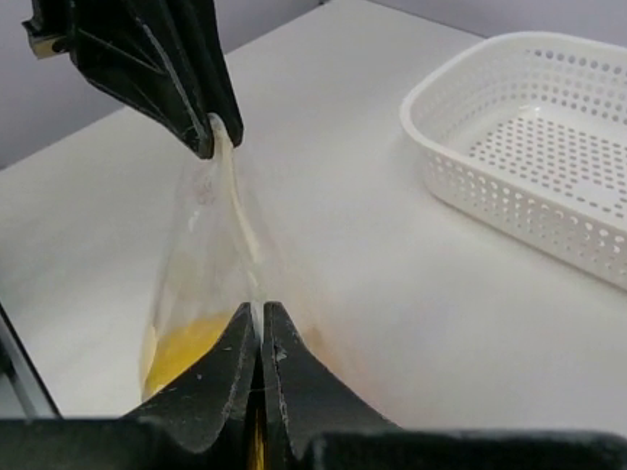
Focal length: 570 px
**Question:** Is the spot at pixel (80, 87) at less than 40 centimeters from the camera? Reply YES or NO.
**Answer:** NO

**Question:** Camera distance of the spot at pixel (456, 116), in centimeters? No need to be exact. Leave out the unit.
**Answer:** 63

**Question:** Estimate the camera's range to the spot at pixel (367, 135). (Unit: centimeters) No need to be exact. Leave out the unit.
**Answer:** 68

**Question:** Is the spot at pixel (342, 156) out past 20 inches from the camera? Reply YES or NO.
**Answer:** YES

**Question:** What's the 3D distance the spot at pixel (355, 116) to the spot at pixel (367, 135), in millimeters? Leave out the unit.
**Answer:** 43

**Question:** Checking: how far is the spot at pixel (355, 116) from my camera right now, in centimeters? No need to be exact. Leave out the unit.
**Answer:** 71

